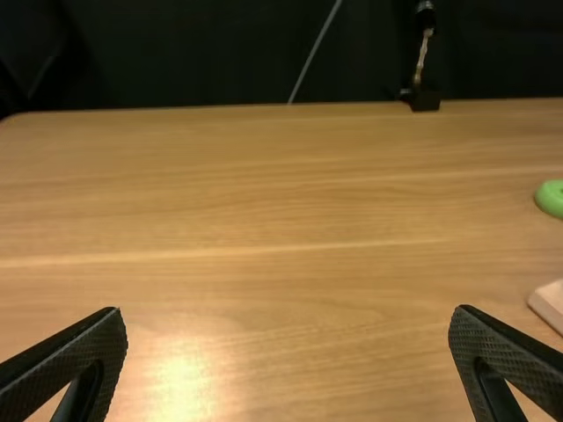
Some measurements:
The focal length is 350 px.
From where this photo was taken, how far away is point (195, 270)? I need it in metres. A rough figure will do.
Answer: 0.29
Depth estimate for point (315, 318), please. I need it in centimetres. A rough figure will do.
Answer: 25
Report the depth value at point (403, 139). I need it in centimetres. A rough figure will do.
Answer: 49
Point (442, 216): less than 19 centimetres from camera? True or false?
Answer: false
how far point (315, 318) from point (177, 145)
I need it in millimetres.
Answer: 325
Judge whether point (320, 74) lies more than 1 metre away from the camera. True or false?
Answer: false
